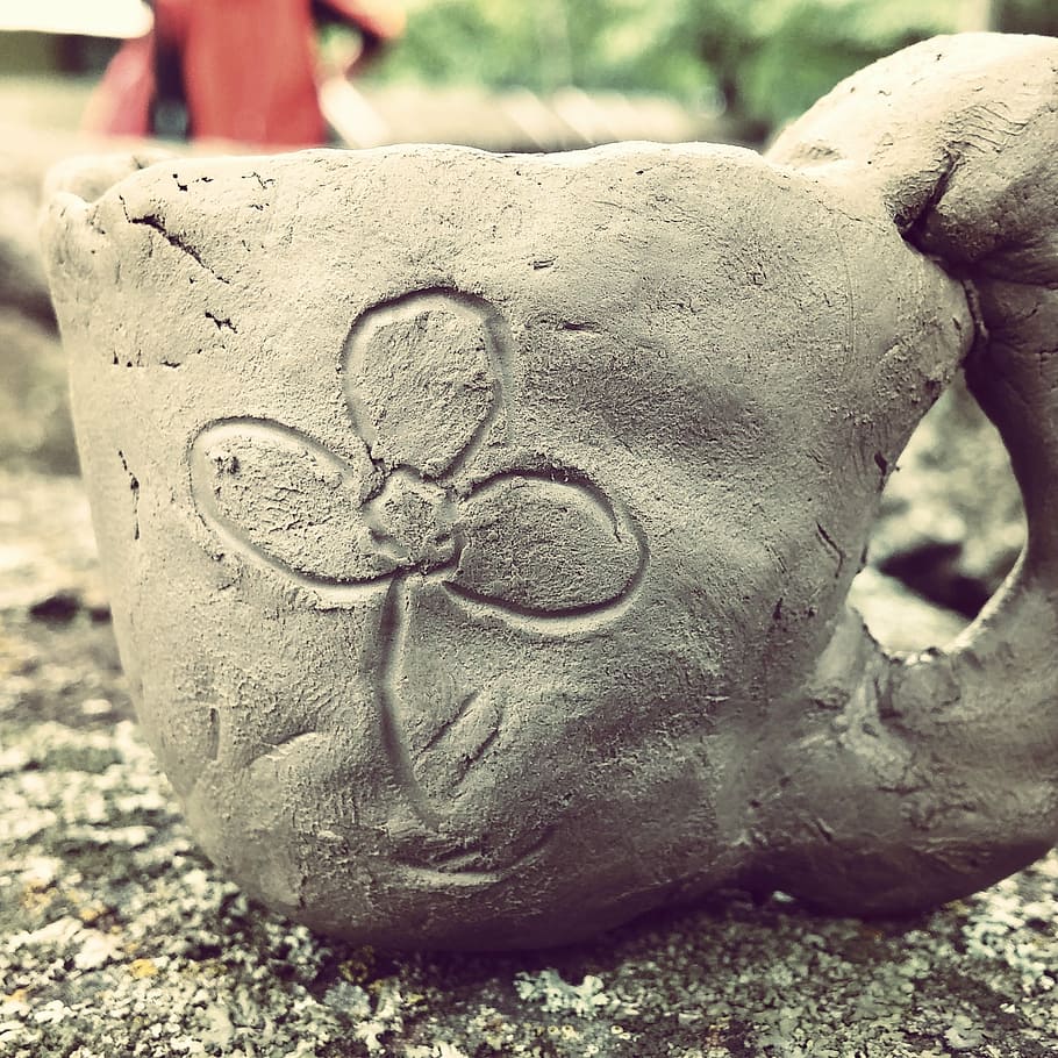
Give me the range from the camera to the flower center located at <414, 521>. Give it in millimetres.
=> Depth: 162 mm.
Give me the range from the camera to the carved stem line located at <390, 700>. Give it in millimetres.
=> Depth: 165 mm.
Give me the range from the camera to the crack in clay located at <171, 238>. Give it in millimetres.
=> Depth: 166 mm.
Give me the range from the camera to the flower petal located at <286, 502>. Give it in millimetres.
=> Depth: 164 mm.
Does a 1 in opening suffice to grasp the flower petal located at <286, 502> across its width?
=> Yes
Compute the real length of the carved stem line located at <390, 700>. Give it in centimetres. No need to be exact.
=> Probably 2 cm.
